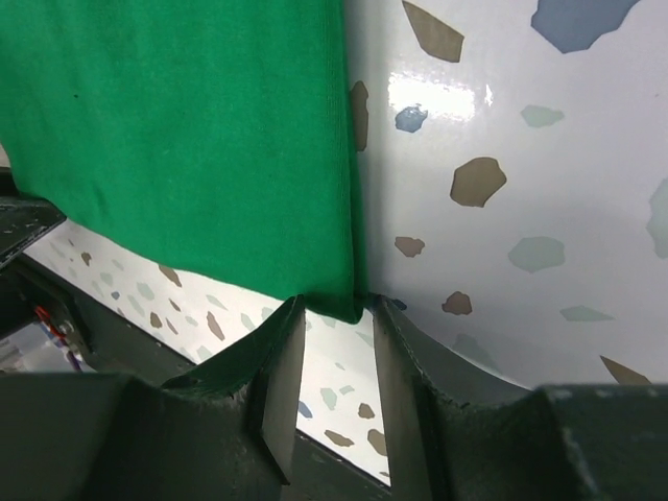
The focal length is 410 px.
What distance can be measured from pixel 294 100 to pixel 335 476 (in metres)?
0.217

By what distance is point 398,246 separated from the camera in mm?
134

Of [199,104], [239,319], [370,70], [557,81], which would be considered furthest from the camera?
[239,319]

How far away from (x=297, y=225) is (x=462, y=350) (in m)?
0.071

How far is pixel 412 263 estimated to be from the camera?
13.4cm

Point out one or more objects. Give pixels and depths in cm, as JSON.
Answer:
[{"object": "green shirt", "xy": [188, 125], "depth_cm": 14.5}]

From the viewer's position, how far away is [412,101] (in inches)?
4.21

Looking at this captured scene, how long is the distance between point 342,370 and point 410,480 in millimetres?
114

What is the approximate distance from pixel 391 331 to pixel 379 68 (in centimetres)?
6.9

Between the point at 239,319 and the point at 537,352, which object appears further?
the point at 239,319

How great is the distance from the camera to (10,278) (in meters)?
0.385

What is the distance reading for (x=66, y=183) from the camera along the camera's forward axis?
0.217 metres

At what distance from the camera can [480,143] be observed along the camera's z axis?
0.102 metres

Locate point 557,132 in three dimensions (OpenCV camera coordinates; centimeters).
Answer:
(4.9, -2.8, 9.2)

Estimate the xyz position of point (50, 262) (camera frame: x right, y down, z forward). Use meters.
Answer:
(-0.255, 0.005, 0.355)

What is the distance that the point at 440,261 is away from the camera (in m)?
0.127

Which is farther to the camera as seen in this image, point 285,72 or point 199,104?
point 199,104

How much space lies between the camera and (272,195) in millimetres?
140
